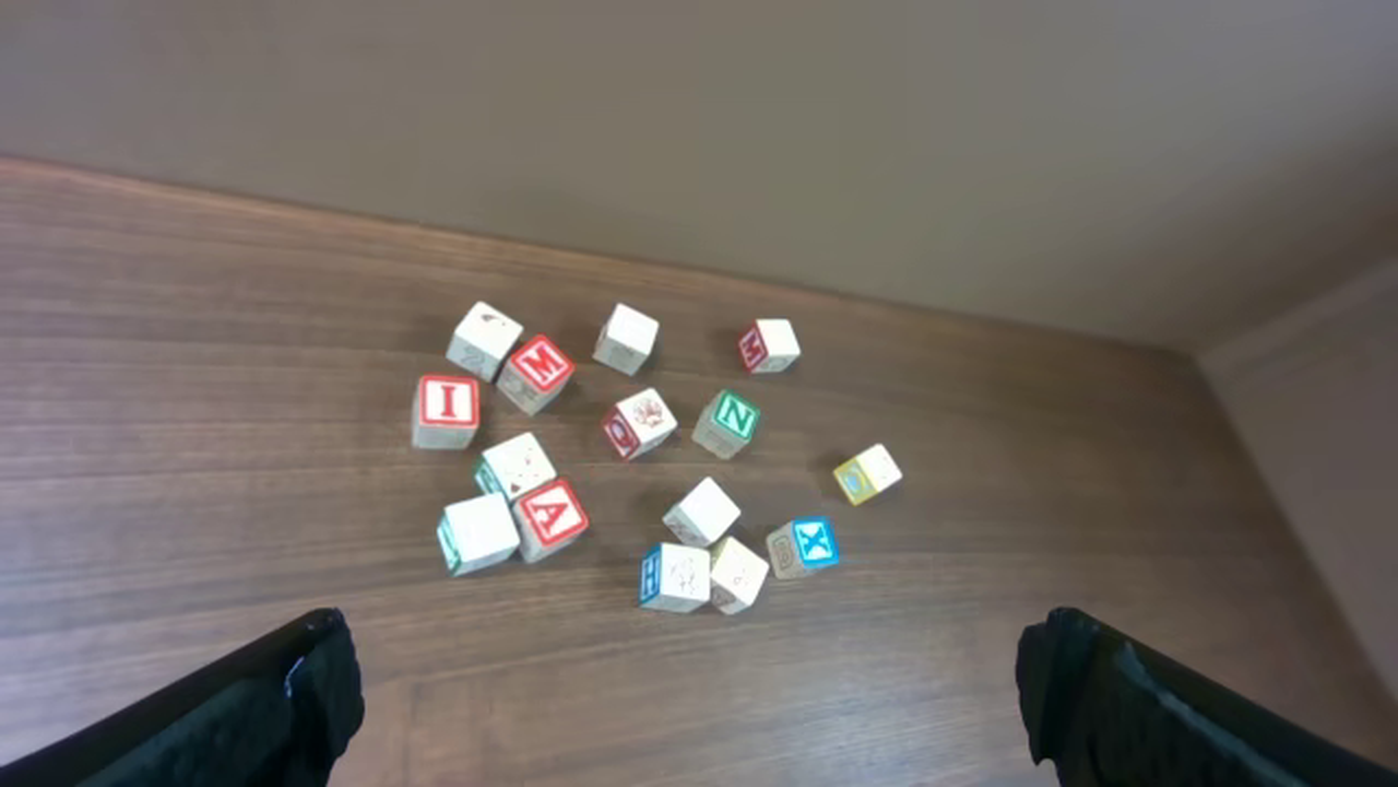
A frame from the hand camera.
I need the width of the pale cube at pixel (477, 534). Somewhere near 3.5 centimetres.
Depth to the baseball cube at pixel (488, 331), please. 41.5 centimetres or so.
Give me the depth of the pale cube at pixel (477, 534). Maybe 35.6 centimetres.
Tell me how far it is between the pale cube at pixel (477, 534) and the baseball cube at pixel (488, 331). About 12.3 centimetres.
